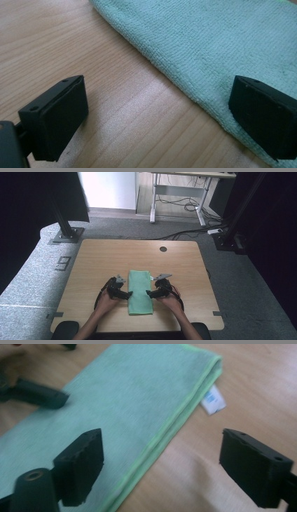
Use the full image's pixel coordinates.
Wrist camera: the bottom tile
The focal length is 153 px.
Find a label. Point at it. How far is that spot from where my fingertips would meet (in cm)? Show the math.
Where the fingertips would meet: at (160, 436), depth: about 11.2 cm
Label: at (213, 399), depth: about 15.0 cm
Forward = object depth - fingertip depth = 15.0 - 11.2 = 3.8 cm
Right of the fingertips: about 5.6 cm
Down from the fingertips: about -3.5 cm
Total distance = sqrt(forward^2 + right^2 + down^2) = sqrt(3.8^2 + 5.6^2 + (-3.5)^2) = 7.6 cm
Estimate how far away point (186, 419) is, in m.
0.144
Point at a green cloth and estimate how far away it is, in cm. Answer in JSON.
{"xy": [126, 403], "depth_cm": 14.6}
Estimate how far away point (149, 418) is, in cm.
13.9
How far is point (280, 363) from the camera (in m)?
0.168
